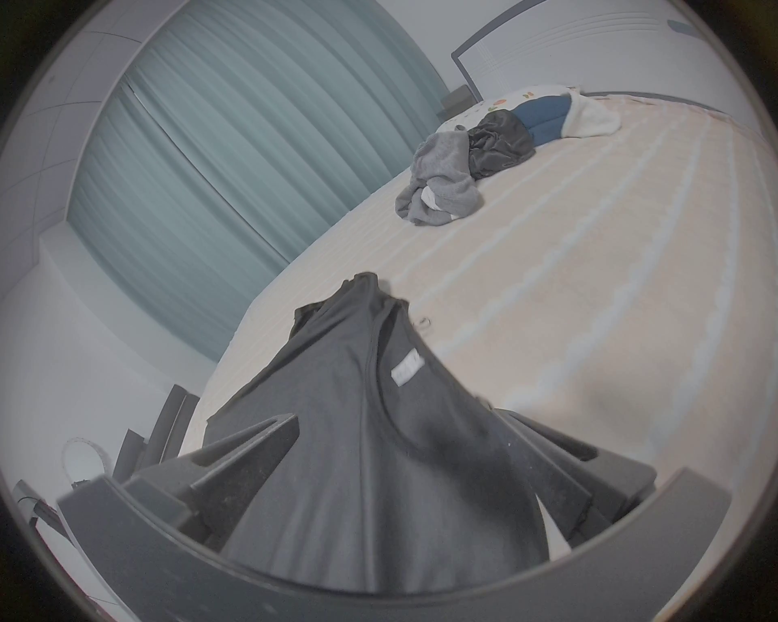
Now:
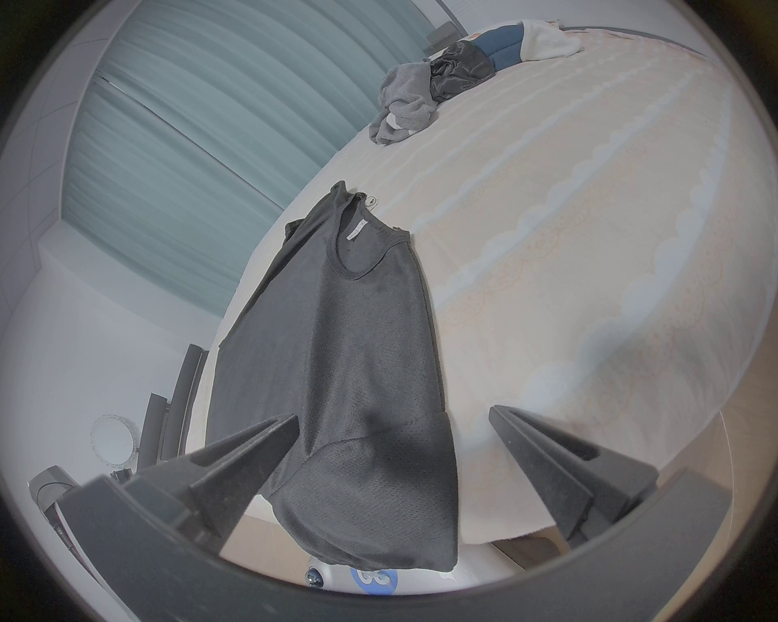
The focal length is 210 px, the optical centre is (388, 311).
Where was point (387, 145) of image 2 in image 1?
[420, 227]
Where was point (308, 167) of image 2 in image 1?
[316, 223]
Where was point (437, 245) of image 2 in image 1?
hidden
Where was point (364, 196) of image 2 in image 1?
[406, 304]
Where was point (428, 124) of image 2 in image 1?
[475, 210]
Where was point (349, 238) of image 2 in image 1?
[396, 378]
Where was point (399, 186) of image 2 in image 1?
[464, 310]
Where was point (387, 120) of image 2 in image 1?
[421, 197]
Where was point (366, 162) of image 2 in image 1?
[394, 242]
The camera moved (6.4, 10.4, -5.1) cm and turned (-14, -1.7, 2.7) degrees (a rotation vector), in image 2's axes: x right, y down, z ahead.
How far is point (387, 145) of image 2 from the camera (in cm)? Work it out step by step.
Match in image 1: (420, 227)
Lens distortion: too large to triangulate
Depth ≈ 37.9 cm
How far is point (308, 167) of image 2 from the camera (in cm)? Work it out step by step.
Match in image 1: (316, 223)
Lens distortion: too large to triangulate
Depth ≈ 127.1 cm
